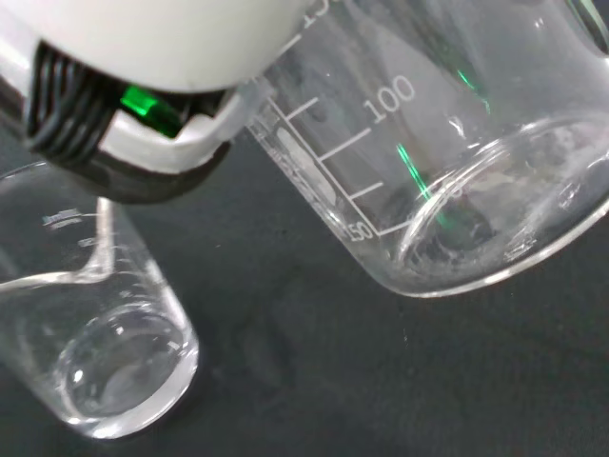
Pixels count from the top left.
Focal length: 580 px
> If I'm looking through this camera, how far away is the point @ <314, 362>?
25.5 centimeters
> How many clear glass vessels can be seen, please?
Two glass vessels.
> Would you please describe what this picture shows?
A white and black gripper with a green light is next to a tilted clear glass beaker with white markings, with another clear glass vessel on a dark surface.
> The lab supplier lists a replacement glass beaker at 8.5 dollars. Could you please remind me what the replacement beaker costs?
The replacement beaker costs 8.5 dollars.
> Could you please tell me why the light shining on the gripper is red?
It's actually green, not red.
